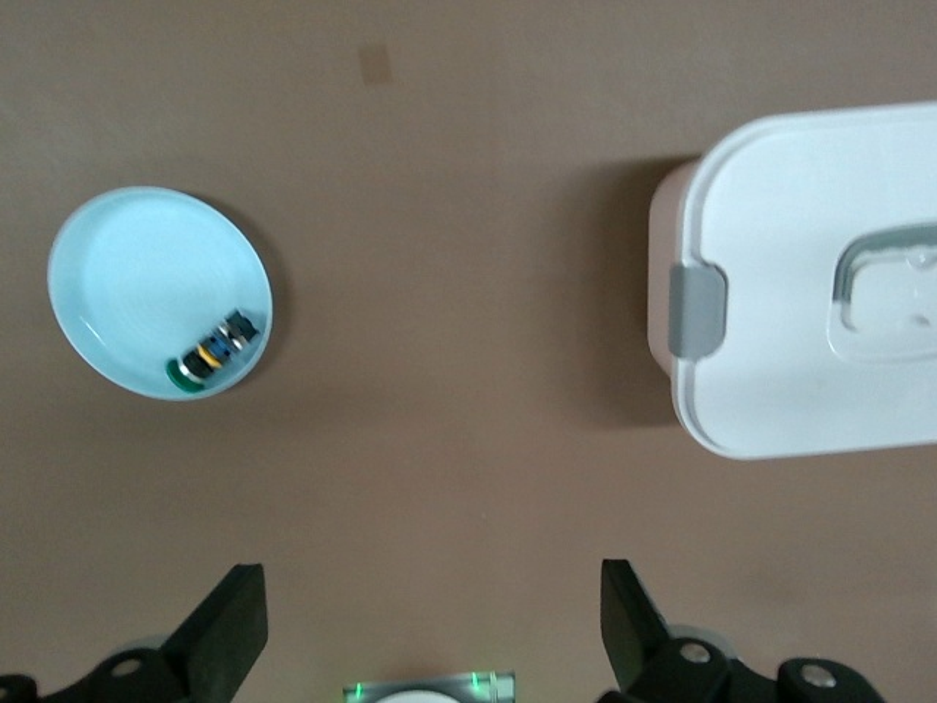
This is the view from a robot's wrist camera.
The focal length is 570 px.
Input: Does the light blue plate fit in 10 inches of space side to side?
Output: yes
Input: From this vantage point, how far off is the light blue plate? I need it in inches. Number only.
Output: 19.5
